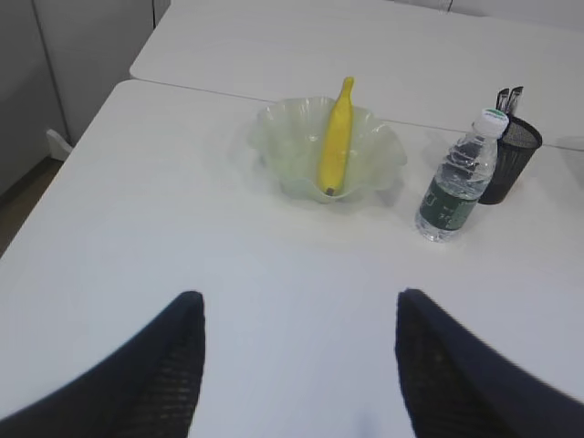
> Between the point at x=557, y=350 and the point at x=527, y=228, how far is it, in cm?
approx. 19.0 centimeters
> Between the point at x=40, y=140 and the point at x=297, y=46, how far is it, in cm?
approx. 97.2 centimeters
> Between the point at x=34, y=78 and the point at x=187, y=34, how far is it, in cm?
approx. 71.2 centimeters
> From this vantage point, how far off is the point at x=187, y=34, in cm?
approx. 89.1 centimeters
